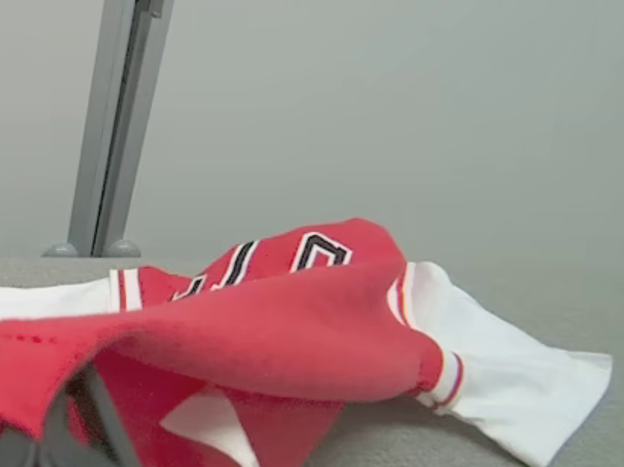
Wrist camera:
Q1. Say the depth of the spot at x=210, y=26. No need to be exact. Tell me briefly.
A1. Roughly 677 mm.

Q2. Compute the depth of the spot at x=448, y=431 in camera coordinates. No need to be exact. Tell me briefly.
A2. Somewhere near 371 mm.

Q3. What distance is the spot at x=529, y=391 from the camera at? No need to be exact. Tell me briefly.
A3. Roughly 413 mm.

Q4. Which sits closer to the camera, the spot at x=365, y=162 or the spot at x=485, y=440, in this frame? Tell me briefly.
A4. It's the spot at x=485, y=440.

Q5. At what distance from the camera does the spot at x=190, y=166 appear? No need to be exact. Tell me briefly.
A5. It's about 735 mm away.

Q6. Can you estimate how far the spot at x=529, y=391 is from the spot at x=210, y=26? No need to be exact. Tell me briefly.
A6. Straight line: 415 mm.

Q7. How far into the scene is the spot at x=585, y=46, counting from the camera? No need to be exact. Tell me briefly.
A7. Approximately 912 mm.

